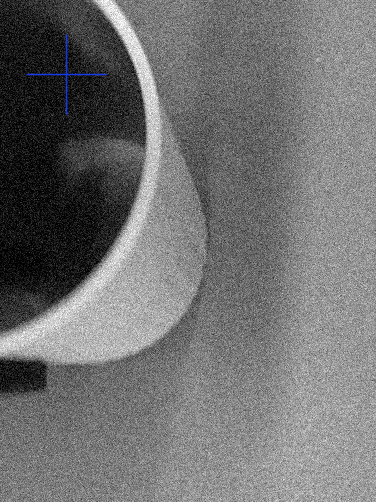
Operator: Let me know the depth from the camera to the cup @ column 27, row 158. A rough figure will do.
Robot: 20 centimeters
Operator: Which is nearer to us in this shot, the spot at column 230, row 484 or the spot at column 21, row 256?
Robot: the spot at column 21, row 256
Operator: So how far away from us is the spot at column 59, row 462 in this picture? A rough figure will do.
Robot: 21 centimeters
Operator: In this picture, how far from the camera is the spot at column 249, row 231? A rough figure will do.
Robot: 21 centimeters
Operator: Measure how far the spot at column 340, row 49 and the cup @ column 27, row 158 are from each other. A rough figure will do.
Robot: 10 centimeters
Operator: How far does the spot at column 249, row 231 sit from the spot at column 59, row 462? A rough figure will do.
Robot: 10 centimeters
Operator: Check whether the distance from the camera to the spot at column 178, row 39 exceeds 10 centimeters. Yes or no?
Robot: yes
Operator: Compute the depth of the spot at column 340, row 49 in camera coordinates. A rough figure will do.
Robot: 22 centimeters
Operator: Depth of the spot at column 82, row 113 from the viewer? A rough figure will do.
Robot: 20 centimeters
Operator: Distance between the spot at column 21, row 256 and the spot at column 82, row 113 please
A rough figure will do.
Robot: 6 centimeters
